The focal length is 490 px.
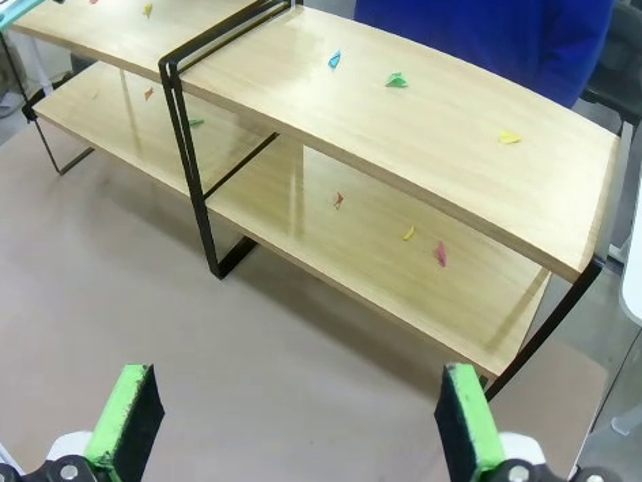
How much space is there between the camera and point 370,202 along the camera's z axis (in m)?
0.597

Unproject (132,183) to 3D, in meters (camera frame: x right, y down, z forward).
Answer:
(-0.335, -0.105, 0.828)

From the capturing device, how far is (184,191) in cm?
59.9

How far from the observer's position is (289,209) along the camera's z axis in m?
0.586

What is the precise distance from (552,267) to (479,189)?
8.1 cm

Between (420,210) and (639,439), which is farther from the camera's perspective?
(639,439)

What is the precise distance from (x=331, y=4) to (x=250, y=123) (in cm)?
246.0

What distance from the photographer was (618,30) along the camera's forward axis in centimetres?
189.8

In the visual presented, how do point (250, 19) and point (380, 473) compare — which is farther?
point (380, 473)

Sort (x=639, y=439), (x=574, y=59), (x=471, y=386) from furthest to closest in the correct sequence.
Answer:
(x=639, y=439) → (x=574, y=59) → (x=471, y=386)

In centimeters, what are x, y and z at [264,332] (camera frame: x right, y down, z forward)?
(-7.7, 12.6, 66.0)

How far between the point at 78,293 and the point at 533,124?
0.654m

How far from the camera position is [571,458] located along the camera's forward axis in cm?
55.1

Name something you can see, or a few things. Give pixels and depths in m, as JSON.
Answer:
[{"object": "shelves", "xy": [418, 123], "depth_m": 0.409}]

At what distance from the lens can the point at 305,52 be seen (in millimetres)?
472

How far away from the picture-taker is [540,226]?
34.5cm

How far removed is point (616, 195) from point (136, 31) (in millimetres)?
526

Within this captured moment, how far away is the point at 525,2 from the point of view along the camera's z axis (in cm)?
59.5
